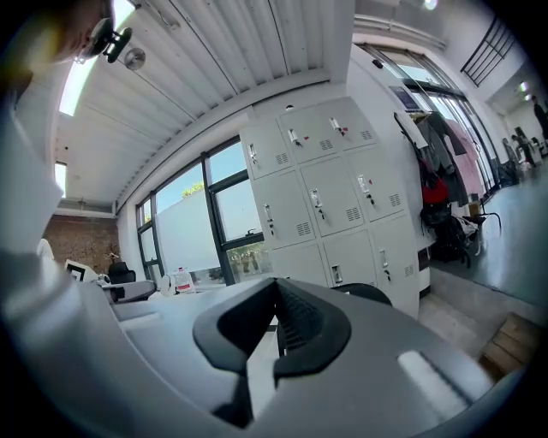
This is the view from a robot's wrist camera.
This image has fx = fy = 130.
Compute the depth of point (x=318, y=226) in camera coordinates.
68.6 cm.
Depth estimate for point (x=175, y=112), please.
118.9 cm.
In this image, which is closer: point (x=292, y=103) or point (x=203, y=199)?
Point (x=292, y=103).
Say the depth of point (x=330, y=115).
71.0 cm.
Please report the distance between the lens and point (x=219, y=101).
132.3 cm.
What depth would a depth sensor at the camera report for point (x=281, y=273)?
70.7 cm.
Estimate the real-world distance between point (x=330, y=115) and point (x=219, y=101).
155.5 cm.
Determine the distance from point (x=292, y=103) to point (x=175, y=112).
154.8 cm.
